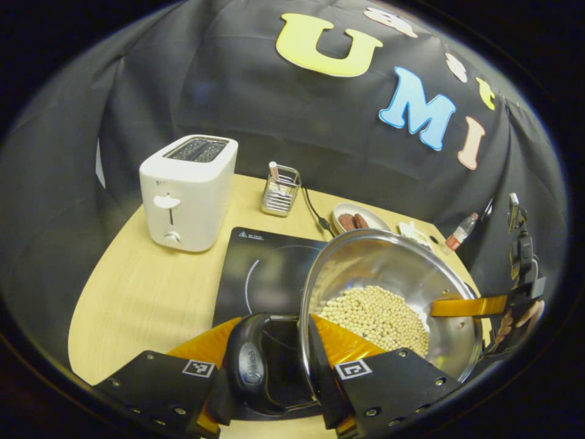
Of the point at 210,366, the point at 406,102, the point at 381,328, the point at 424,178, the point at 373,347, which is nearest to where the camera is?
the point at 210,366

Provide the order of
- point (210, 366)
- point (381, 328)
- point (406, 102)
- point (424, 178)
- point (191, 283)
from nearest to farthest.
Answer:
point (210, 366)
point (381, 328)
point (191, 283)
point (406, 102)
point (424, 178)

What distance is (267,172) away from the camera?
0.54 m

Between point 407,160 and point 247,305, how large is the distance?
0.67 meters

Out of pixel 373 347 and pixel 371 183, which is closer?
pixel 373 347

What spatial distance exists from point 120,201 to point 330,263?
0.72m

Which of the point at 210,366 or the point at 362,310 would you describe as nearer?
the point at 210,366

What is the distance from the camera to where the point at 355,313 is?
0.20m

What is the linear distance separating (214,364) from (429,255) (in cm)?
31.0

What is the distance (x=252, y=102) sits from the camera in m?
0.39

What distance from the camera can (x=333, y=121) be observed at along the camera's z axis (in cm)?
45.5

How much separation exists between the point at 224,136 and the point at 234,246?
357 mm

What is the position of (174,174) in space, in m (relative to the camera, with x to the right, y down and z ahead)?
(-0.126, -0.057, 0.177)

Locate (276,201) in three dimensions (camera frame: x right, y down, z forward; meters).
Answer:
(-0.034, -0.043, 0.410)

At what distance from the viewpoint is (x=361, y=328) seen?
183 millimetres

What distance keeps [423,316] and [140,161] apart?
0.80 meters

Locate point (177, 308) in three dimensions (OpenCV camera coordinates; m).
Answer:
(-0.147, 0.131, 0.194)

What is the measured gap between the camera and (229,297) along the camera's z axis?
19.2 centimetres

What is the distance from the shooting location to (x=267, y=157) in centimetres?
50.7

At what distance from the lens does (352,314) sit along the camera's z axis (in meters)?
0.20

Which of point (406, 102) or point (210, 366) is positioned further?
point (406, 102)

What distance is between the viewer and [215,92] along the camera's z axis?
35.7 cm

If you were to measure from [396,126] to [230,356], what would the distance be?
2.194 feet
